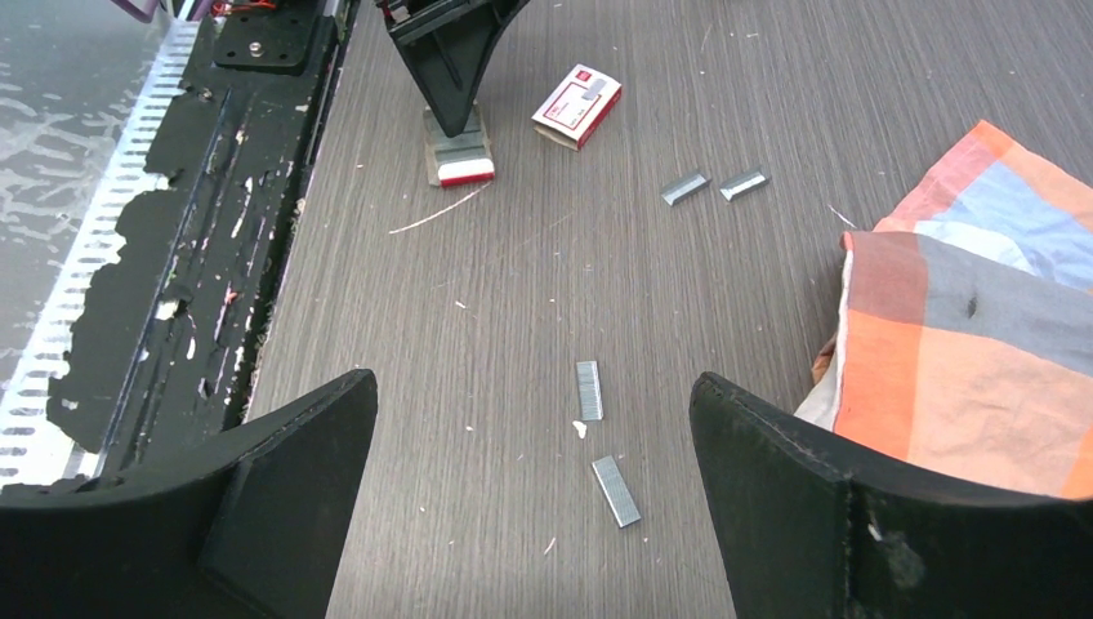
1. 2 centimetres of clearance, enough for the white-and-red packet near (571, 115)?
no
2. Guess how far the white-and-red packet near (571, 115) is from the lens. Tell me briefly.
Around 40.5 centimetres.
